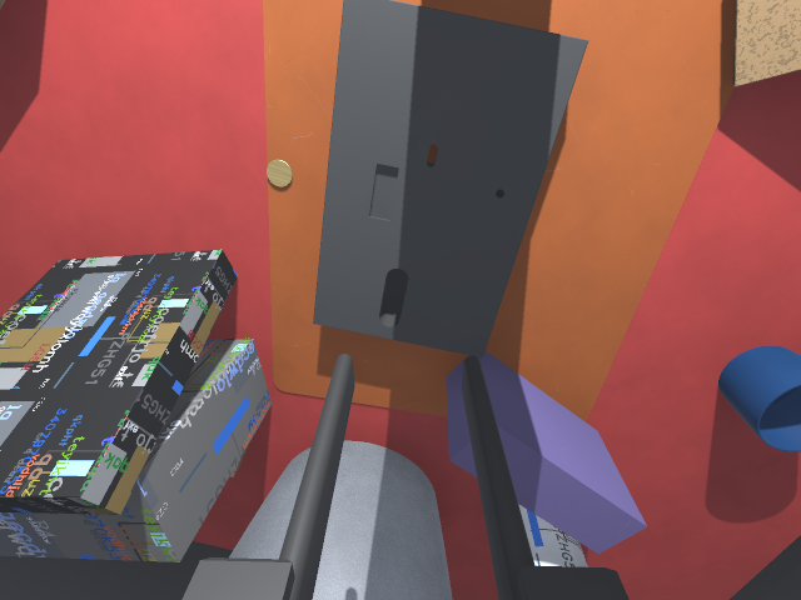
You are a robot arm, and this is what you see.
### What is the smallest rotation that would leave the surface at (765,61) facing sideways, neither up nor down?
61°.

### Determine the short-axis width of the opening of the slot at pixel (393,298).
16 millimetres.

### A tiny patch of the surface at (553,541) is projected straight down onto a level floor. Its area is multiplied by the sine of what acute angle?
0°.

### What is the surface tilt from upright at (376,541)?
6°.

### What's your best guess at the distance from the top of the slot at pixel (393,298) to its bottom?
23 millimetres.

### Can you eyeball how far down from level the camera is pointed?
64°.

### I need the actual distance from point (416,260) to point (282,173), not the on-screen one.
117 millimetres.

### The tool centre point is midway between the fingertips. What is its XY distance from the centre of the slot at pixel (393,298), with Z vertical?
50 millimetres.

